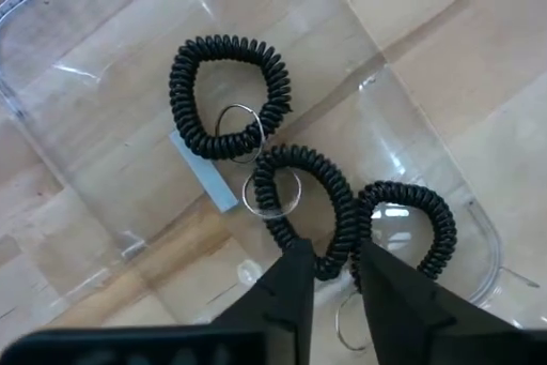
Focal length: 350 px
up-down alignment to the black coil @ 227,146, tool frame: 2.7 centimetres up
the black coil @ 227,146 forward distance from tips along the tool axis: 4.3 centimetres
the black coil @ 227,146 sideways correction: 4.4 centimetres left
